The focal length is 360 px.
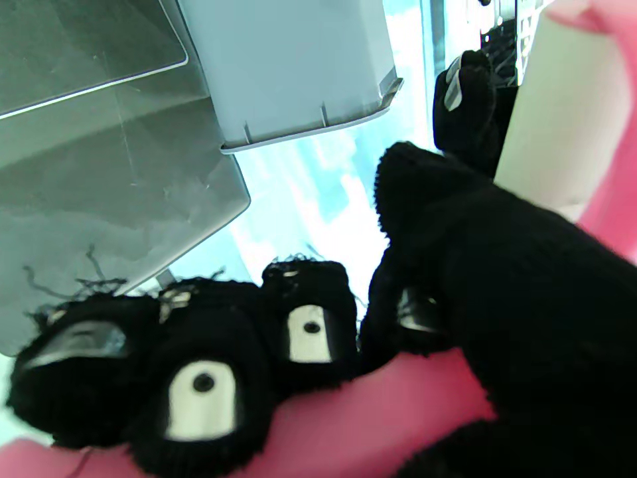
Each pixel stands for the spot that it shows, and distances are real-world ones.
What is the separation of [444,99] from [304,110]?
8.08 inches

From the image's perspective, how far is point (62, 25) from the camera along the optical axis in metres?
0.376

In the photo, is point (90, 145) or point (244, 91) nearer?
point (244, 91)

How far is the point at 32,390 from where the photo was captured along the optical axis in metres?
0.063

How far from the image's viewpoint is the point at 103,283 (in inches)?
16.10

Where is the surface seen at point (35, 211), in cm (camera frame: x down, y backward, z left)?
(-2.8, -36.0, 28.9)

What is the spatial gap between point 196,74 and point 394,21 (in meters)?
0.504

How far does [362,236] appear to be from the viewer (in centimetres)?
77.1

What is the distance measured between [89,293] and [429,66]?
822 mm

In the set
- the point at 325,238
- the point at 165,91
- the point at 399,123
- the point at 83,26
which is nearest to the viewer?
the point at 83,26

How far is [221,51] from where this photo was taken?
0.349m

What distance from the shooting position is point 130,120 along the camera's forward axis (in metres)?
0.428

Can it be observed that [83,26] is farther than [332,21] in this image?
Yes

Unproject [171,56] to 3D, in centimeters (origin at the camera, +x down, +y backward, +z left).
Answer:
(-23.8, -46.9, 19.2)

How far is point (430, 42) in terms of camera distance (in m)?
0.826

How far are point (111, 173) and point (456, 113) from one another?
0.391 m

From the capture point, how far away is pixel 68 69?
0.381 meters

